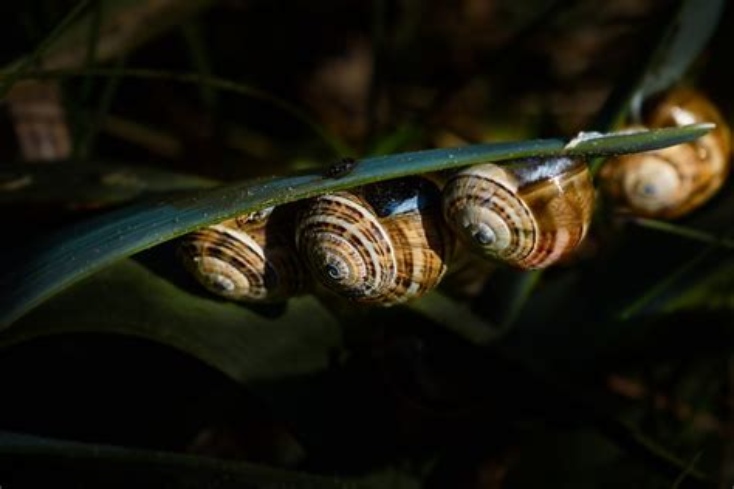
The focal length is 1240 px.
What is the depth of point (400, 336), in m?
0.162
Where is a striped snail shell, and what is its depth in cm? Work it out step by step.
Pixel: (377, 240)
Endpoints: (296, 243), (451, 237)
Size in the image = √((451 − 296)² + (243 − 237)²) = 155 px
Physical size ≈ 1.7 cm
Depth = focal length × physical size / size in the image = 1240 × 1.7 / 155 = 13.6 cm
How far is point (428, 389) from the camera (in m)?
0.163
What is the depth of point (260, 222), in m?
0.140
